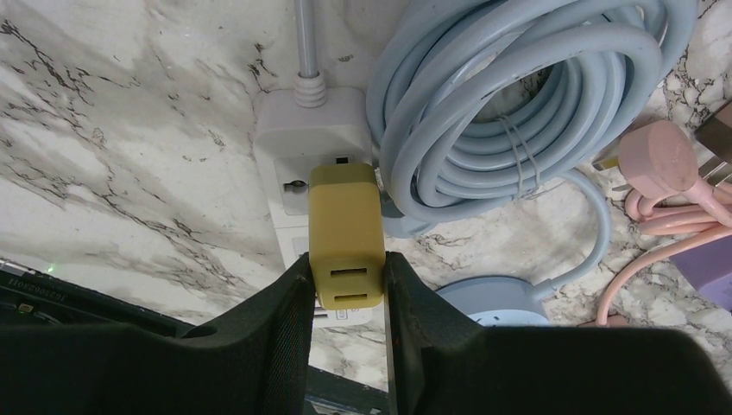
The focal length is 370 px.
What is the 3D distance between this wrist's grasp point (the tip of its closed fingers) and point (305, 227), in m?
0.04

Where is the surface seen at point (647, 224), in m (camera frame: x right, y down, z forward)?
(0.175, 0.008, 0.233)

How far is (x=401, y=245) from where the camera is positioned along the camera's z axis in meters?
0.25

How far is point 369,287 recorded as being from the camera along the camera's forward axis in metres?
0.10

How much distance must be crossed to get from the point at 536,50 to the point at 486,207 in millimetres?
93

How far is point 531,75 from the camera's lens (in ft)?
0.56

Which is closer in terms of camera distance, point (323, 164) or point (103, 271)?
point (323, 164)

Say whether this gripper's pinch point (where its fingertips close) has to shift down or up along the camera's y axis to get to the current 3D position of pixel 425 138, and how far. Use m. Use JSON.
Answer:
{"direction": "up", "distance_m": 0.040}

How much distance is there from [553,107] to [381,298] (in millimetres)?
114

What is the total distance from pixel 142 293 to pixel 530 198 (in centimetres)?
27.1

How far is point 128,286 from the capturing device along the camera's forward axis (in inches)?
10.24

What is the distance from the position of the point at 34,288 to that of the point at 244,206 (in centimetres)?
16.6

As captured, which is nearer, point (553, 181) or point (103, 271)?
point (553, 181)

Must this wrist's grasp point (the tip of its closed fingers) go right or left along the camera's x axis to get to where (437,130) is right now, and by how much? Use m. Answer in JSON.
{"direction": "right", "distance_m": 0.027}

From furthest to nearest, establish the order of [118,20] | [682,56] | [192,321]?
1. [192,321]
2. [682,56]
3. [118,20]

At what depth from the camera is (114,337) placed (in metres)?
0.03

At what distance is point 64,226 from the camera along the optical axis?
0.22 metres

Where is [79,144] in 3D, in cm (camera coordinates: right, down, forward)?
(-13.9, -3.2, 17.8)

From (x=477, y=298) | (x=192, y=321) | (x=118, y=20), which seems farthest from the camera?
(x=192, y=321)

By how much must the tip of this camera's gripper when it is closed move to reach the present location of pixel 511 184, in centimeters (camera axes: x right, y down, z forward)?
(7.1, -3.1, 1.7)

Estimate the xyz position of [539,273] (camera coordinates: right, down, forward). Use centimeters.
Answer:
(12.9, 4.7, 28.4)

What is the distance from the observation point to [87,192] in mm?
199

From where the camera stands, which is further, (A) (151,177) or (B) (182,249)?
(B) (182,249)

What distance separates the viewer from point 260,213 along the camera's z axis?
8.62 inches

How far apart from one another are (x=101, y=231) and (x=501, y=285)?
0.27 m

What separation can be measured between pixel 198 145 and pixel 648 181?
0.720ft

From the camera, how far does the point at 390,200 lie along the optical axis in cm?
17.7
